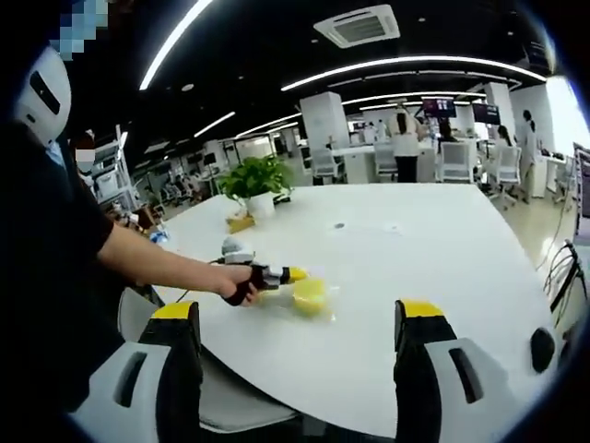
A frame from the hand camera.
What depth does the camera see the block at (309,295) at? ~0.382 metres
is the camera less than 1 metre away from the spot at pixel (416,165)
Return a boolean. false
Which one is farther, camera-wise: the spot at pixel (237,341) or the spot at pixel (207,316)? the spot at pixel (207,316)
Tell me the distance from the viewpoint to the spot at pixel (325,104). ~4.953 metres
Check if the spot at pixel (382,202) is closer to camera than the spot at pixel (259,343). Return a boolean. false
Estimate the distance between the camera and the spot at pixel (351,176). ~3.273 metres
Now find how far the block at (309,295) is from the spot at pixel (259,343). ~0.145 metres
